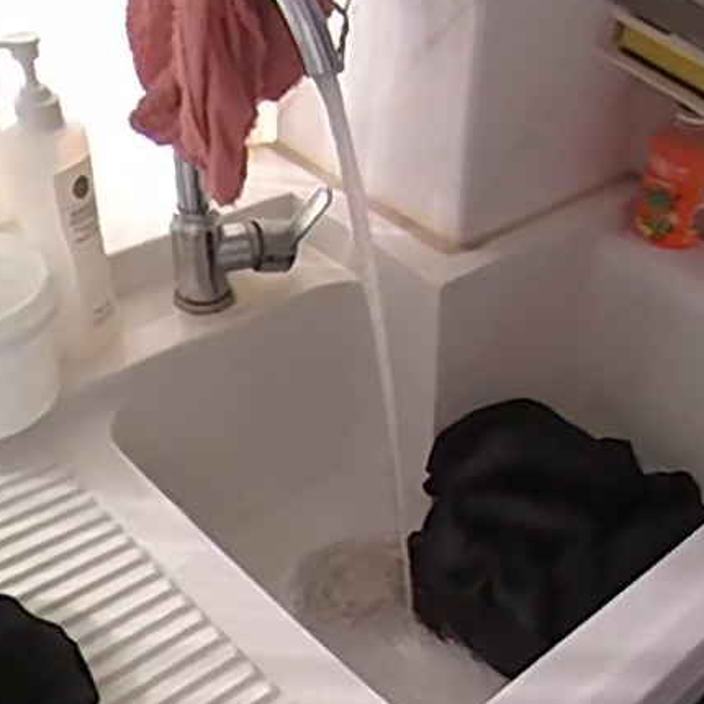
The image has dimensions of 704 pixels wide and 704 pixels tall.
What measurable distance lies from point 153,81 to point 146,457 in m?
0.287

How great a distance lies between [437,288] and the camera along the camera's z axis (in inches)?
31.79

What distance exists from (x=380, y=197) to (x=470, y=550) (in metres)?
0.333

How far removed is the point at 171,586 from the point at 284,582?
0.637 feet

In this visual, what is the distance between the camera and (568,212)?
863mm

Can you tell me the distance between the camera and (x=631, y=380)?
0.879 meters

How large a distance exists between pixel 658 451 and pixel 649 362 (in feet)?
0.274

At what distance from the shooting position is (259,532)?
830 millimetres

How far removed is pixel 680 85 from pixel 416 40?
0.695ft

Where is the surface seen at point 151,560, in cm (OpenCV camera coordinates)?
(-12.3, 13.0, 63.9)

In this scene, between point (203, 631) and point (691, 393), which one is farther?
point (691, 393)

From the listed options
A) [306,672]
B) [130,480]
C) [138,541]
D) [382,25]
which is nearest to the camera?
[306,672]

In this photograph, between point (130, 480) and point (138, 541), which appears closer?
point (138, 541)

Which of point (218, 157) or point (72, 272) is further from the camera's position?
point (72, 272)

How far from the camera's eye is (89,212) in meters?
0.741

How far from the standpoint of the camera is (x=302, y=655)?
58.0 cm

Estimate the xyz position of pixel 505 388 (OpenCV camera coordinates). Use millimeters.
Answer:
(143, 34, 925)

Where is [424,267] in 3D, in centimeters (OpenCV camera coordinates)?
(6.0, -6.9, 82.3)

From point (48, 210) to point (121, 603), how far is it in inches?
11.02

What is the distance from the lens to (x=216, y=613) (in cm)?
60.6

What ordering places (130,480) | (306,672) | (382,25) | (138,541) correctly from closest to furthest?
1. (306,672)
2. (138,541)
3. (130,480)
4. (382,25)

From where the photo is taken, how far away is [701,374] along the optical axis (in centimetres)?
83.4

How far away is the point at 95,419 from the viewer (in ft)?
2.531
